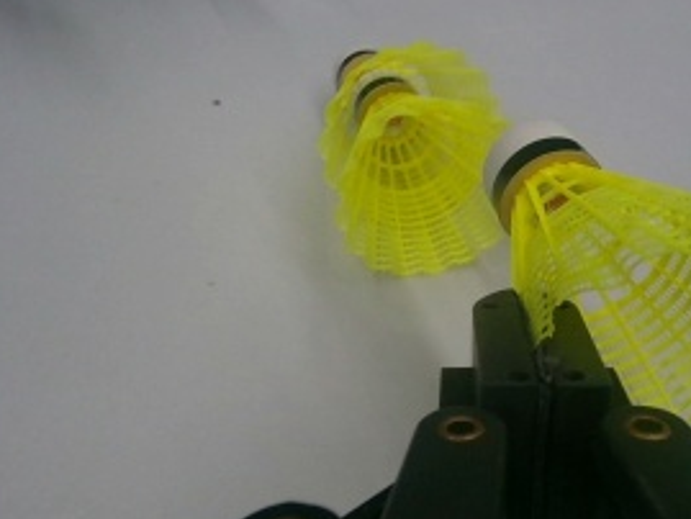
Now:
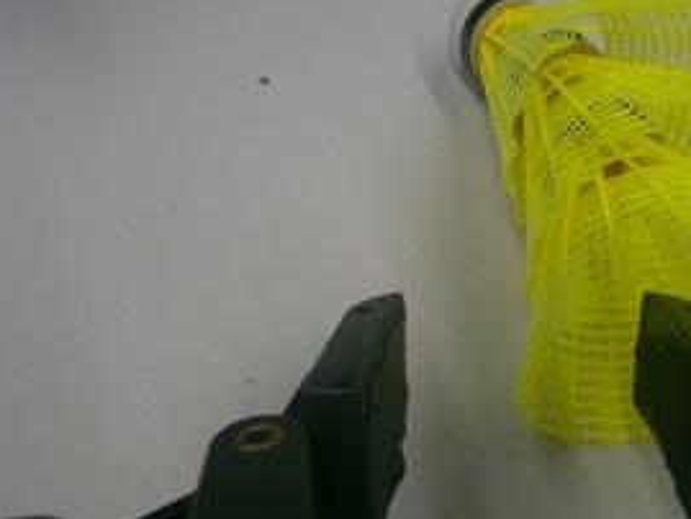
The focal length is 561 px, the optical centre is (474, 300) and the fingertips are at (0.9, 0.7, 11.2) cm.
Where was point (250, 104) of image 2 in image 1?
[206, 120]
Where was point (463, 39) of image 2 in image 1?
[337, 80]
